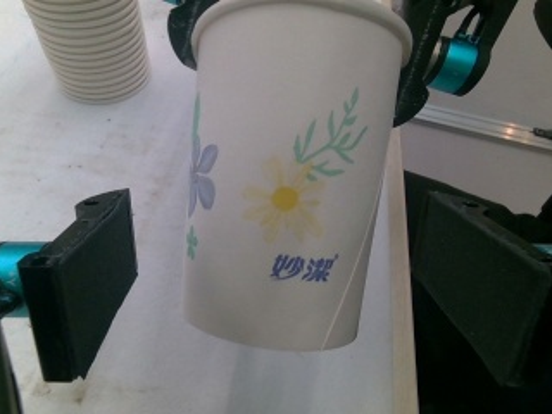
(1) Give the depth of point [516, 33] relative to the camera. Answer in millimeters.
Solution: 1168mm
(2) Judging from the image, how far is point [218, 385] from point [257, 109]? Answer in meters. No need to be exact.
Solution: 0.14m
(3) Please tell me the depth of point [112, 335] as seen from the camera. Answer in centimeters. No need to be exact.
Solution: 18cm
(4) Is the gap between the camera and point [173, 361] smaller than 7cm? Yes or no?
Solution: No
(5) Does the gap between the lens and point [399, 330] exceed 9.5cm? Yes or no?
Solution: Yes
